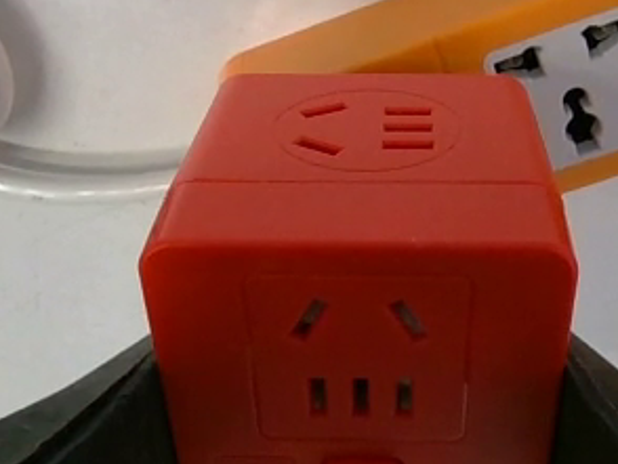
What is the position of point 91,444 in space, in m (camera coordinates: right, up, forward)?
(-0.025, -0.025, 0.100)

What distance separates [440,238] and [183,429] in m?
0.050

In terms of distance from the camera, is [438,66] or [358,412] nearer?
[358,412]

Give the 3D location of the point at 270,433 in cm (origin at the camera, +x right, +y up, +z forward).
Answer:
(-0.6, -3.0, 12.4)

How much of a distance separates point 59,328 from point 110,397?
0.159m

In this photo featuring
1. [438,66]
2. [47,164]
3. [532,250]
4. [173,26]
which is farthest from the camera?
[47,164]

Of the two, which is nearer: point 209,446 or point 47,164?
point 209,446

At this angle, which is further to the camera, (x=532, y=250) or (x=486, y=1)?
(x=486, y=1)

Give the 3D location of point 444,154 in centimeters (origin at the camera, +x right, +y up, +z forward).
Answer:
(2.1, 1.2, 12.3)

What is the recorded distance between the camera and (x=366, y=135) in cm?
12.8

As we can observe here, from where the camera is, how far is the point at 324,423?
0.122 metres

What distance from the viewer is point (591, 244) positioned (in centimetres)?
23.9

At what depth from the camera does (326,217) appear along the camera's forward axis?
0.364 feet

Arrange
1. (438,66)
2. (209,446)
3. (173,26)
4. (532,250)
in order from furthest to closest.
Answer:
(173,26)
(438,66)
(209,446)
(532,250)

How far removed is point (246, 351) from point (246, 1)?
0.357 feet

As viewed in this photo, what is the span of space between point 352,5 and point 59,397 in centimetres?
12.3

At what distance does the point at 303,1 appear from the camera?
198mm

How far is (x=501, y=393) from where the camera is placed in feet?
0.381

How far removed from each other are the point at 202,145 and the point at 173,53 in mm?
84

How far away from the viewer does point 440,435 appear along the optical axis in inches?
4.79

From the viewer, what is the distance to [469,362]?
4.47 inches

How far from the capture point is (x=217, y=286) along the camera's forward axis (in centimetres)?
11.1
